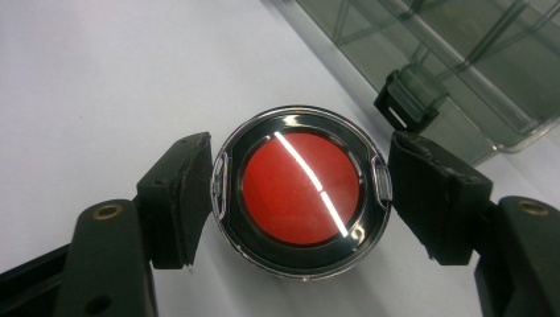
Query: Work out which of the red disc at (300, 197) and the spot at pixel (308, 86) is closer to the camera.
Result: the red disc at (300, 197)
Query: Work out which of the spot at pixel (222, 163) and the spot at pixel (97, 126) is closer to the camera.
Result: the spot at pixel (222, 163)
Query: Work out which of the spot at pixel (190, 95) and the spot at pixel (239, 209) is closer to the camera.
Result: the spot at pixel (239, 209)
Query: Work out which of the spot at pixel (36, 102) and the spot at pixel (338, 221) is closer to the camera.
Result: the spot at pixel (338, 221)
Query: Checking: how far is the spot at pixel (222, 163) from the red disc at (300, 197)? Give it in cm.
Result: 2.7 centimetres
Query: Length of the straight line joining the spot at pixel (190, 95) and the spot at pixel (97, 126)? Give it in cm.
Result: 4.6 centimetres
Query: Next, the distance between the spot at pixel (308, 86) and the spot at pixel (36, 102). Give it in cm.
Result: 13.7 centimetres
